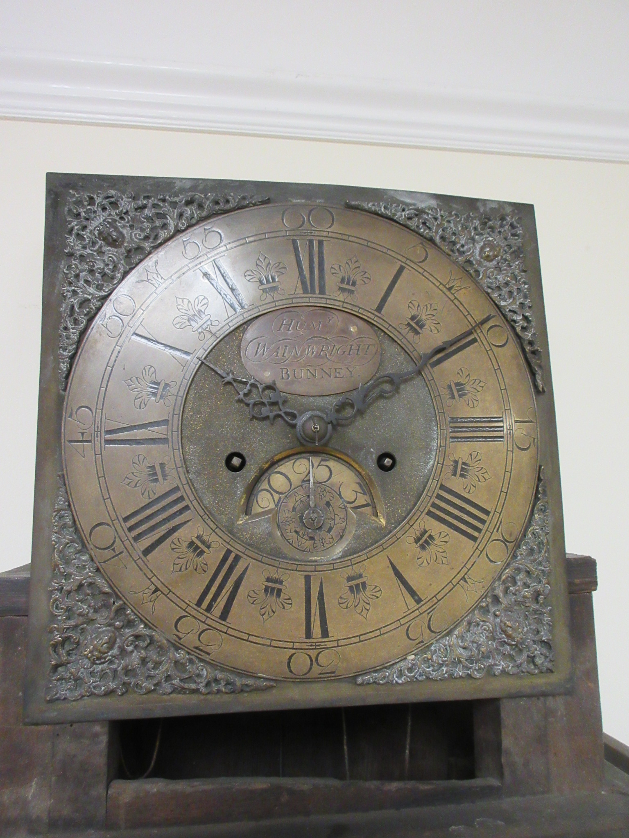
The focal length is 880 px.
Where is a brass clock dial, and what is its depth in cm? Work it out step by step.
Pixel: (300, 442)
Edges: (123, 284), (478, 599)
Apparent size = sqrt((478 - 123)**2 + (599 - 284)**2) = 475 px
Real size ~ 28.6 cm
Depth = focal length * real size / apparent size = 880 * 28.6 / 475 = 53.0 cm
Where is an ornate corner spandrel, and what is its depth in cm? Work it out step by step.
Pixel: (112, 635)
Edges: (52, 578), (215, 694)
Apparent size = sqrt((215 - 52)**2 + (694 - 578)**2) = 200 px
Real size ~ 11.3 cm
Depth = focal length * real size / apparent size = 880 * 11.3 / 200 = 49.7 cm
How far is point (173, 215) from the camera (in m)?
0.548
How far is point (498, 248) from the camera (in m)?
0.578
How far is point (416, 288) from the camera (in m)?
0.560
